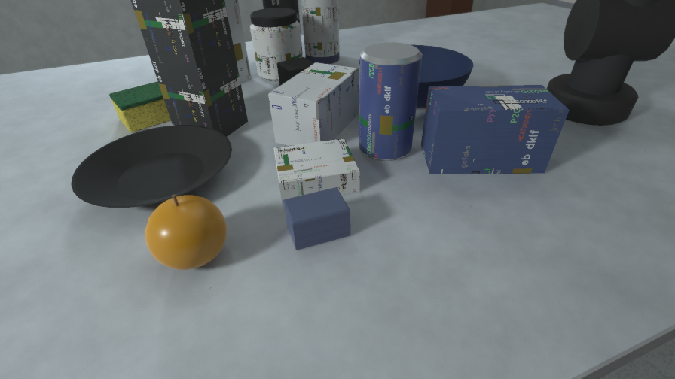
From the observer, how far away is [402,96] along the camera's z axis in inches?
15.27

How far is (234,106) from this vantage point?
497 millimetres

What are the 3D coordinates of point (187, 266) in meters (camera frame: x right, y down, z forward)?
(-0.120, 0.062, 0.292)

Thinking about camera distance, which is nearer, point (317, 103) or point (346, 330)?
point (346, 330)

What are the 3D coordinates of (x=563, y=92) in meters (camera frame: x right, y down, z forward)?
(0.312, -0.135, 0.504)

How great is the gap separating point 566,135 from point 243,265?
0.436 meters

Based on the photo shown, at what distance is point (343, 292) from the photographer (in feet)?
0.954

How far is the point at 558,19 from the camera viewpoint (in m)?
0.946

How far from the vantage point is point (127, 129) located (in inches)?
20.57

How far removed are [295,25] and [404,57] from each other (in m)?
0.320

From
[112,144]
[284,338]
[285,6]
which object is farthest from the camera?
[285,6]

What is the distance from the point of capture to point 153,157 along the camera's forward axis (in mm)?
453

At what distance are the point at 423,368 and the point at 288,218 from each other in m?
0.163

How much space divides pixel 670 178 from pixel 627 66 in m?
0.164

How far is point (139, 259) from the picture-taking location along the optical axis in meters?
0.324

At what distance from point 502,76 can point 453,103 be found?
0.335 m

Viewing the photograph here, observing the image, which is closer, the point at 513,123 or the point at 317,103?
the point at 513,123

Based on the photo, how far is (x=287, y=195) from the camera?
375mm

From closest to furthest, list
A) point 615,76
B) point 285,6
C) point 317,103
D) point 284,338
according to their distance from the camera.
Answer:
point 284,338 → point 317,103 → point 615,76 → point 285,6

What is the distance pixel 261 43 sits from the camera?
0.615 meters

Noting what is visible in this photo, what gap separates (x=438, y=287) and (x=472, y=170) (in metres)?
0.171

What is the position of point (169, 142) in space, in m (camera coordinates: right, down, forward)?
(-0.216, -0.060, 0.467)

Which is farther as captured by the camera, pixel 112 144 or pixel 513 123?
pixel 112 144
